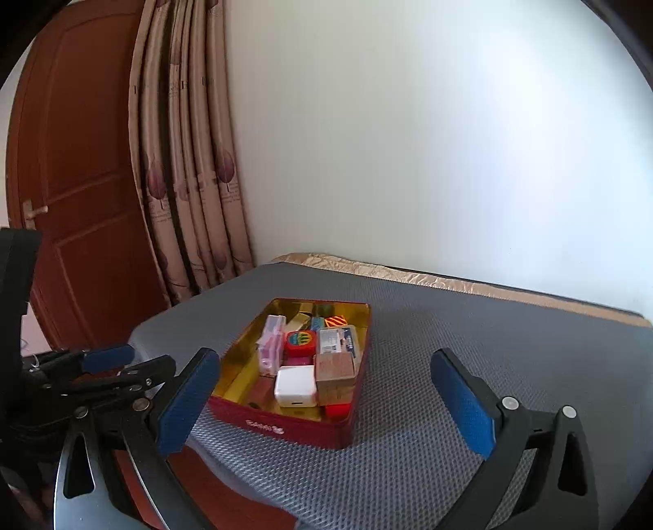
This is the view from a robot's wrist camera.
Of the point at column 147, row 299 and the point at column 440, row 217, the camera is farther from the point at column 147, row 299.
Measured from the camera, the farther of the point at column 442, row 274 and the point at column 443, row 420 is the point at column 442, row 274.
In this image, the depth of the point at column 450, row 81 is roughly 385 millimetres.
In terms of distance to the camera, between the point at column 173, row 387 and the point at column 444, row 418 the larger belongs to the point at column 444, row 418.
